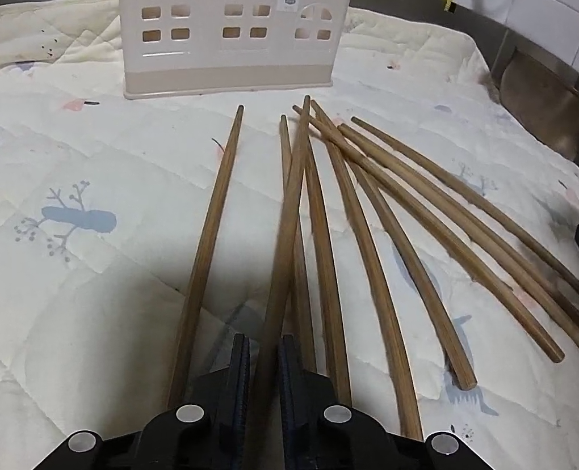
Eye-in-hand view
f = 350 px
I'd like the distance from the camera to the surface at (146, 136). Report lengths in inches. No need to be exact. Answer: 8 in
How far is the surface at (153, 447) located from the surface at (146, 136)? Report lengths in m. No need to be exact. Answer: 0.20 m
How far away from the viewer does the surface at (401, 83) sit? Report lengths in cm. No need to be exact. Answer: 37 cm
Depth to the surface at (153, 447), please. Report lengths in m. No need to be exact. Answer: 0.06 m
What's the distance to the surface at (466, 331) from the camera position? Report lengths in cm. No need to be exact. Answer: 15 cm
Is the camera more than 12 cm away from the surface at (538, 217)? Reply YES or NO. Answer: YES
